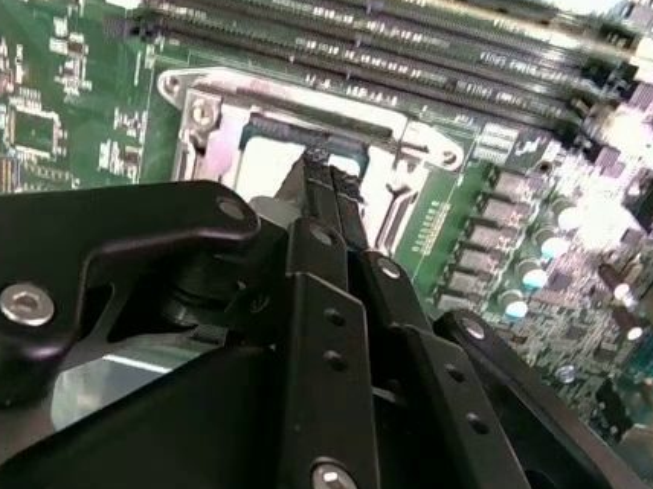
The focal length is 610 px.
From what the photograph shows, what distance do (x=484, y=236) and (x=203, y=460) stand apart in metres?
0.164

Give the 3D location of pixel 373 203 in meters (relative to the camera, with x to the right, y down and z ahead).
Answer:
(0.016, -0.014, 0.209)

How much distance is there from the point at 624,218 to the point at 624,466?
139 mm

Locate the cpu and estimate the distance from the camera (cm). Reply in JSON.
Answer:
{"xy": [270, 162], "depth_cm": 19.9}

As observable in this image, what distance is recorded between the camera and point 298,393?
0.073 metres

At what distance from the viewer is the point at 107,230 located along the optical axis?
8.8 centimetres

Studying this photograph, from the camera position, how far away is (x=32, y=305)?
0.226 feet

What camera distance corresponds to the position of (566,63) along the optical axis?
0.186 meters

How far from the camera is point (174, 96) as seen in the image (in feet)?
0.633

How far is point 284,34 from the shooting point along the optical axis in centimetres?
18.1

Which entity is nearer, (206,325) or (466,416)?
(466,416)

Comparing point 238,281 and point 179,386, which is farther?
point 238,281

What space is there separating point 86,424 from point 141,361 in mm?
192

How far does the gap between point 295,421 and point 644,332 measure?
0.217 metres

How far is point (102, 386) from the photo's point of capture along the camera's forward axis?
235 mm

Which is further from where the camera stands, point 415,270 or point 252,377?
point 415,270

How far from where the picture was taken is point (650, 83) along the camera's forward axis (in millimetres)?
176

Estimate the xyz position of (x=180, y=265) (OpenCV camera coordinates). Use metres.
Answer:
(-0.025, 0.004, 0.102)
